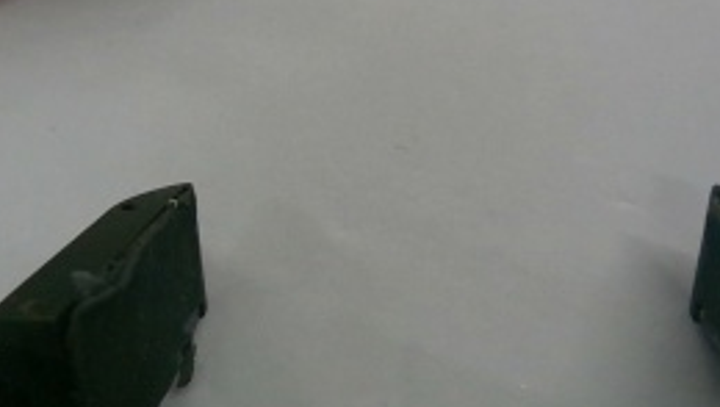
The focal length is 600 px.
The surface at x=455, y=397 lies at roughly 0.099 m from the camera.
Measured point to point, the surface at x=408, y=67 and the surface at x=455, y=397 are 0.068 m apart.
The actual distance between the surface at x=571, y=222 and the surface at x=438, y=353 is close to 0.035 m.
